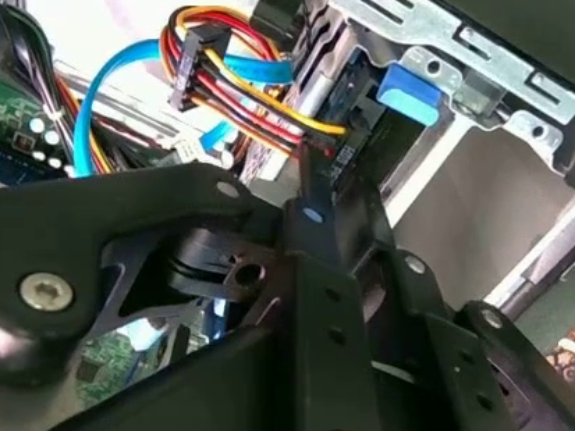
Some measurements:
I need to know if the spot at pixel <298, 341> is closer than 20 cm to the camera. yes
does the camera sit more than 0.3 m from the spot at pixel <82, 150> no
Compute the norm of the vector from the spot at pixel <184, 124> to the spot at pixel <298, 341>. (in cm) 26.1 cm
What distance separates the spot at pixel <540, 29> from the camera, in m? 0.125 m
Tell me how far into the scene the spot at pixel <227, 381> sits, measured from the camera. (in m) 0.075 m
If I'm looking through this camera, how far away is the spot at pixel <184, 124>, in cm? 32.1 cm
